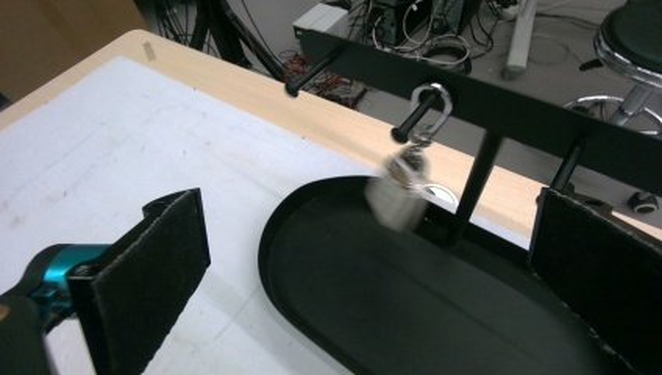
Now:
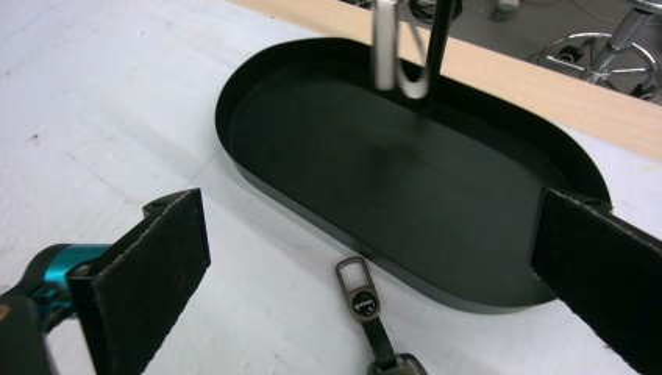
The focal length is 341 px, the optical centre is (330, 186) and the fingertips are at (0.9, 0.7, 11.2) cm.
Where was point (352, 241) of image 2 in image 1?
out of view
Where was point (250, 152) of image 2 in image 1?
[288, 288]
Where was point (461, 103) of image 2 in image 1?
[487, 244]
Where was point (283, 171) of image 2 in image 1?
[320, 310]
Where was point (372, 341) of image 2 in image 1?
out of view
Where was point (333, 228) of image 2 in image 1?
out of view
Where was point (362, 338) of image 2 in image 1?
out of view
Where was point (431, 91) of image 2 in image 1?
[459, 234]
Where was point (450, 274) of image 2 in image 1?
out of view
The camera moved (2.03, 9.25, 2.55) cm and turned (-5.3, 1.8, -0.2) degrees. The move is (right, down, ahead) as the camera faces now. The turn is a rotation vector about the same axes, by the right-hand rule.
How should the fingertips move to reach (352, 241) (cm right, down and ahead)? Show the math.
Same point in image 1: out of view, so can't triangulate
Depth ≈ 22.4 cm
Right of the camera = (x - centre x) · depth / focal length = (352 - 330) · 22.4 / 341 = 1.4 cm
Down from the camera = (y - centre y) · depth / focal length = (241 - 186) · 22.4 / 341 = 3.6 cm
Offset = (right, down, depth) - fingertips = (1.4, 3.6, 22.4) - (0.9, 0.7, 11.2) = (0.5, 2.9, 11.2) cm
Is that point where the fingertips would close? no
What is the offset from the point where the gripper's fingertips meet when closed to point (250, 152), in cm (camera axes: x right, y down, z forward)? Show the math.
Same point in image 1: (288, 288)
Lens distortion: small
Without the rotation = (288, 288) rotated by (5.3, -1.8, 0.2) degrees = (278, 255)
Shift in y = 255 - 152 = 103 px
Pixels from centre = 255 - 186 = 69 px
Depth = (focal length · move down - pixels from centre · move ahead) / shift = (341 · 9.25 - 69 · 2.55) / 103 = (3154.25 - 175.95) / 103 = 2978.3 / 103 = 28.9 cm
Right of the camera = (x - centre x) · depth / focal length = (250 - 330) · 28.9 / 341 = -6.8 cm
Down from the camera = (y - centre y) · depth / focal length = (152 - 186) · 28.9 / 341 = -2.9 cm
Offset = (right, down, depth) - fingertips = (-6.8, -2.9, 28.9) - (0.9, 0.7, 11.2) = (-7.7, -3.6, 17.7) cm
Is that point where the fingertips would close? no
